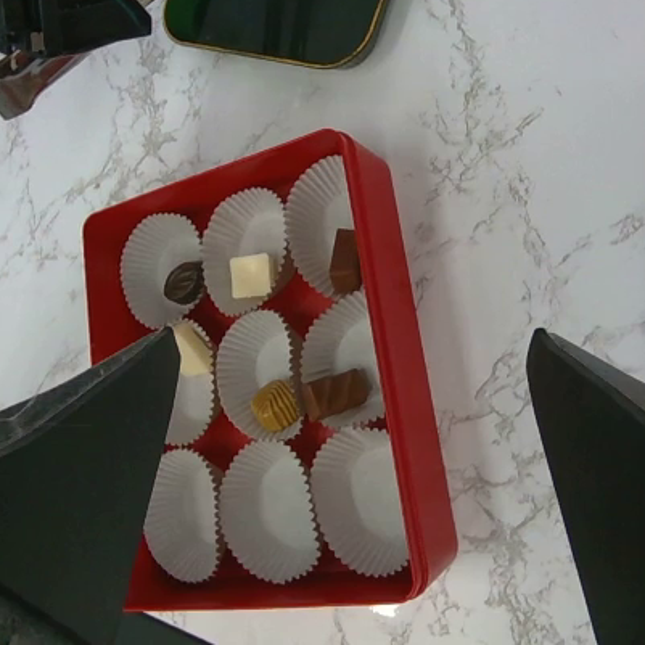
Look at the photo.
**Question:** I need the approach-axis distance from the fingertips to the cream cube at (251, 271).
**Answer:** 7 inches

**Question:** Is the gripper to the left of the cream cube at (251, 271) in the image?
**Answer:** No

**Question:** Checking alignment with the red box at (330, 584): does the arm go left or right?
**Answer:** Left

